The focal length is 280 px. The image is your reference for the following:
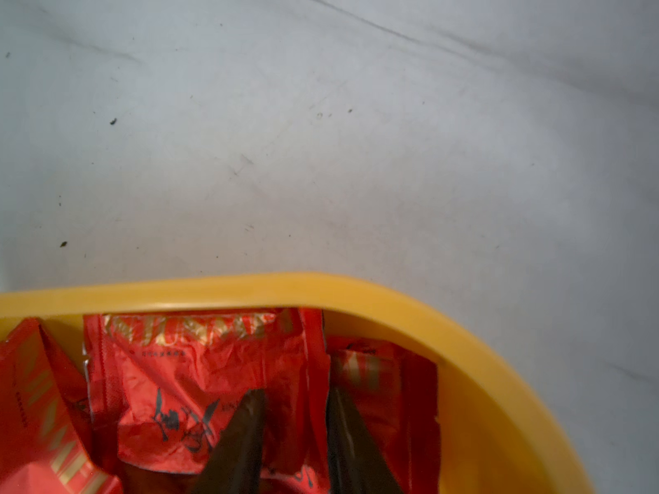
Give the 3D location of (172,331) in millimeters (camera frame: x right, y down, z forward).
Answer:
(-49, 24, 81)

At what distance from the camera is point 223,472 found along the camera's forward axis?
2.31 inches

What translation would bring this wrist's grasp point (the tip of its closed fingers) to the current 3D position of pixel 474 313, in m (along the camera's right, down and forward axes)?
(0.064, -0.027, 0.017)

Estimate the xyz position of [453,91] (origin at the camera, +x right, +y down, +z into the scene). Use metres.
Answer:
(0.046, -0.055, 0.111)

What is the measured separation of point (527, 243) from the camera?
0.11 metres

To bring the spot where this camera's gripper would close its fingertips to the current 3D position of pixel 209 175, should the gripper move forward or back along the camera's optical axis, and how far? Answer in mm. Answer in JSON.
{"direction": "forward", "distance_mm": 23}

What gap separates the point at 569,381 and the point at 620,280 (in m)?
0.04

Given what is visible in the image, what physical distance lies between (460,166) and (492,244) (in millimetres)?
30

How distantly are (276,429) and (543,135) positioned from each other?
130 millimetres

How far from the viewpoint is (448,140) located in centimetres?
11.2

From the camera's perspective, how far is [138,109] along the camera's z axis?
120mm

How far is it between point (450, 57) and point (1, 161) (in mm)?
218

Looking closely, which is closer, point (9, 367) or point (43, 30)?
point (9, 367)

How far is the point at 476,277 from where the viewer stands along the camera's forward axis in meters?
0.11

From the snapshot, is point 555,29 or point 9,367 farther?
point 555,29

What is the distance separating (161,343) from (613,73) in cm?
17.4

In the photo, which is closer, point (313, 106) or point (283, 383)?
point (283, 383)

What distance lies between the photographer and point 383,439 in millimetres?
87

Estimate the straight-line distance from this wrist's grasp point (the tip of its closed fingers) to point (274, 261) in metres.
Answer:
0.05

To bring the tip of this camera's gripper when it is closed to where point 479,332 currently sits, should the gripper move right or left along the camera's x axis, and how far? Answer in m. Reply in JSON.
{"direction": "right", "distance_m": 0.066}

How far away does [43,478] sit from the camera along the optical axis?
7.2cm

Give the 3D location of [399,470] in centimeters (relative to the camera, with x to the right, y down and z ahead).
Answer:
(2.1, 6.4, 8.8)

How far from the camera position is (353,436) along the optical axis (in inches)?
2.85

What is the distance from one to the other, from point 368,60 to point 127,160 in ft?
0.38

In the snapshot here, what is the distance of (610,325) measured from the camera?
0.11 meters
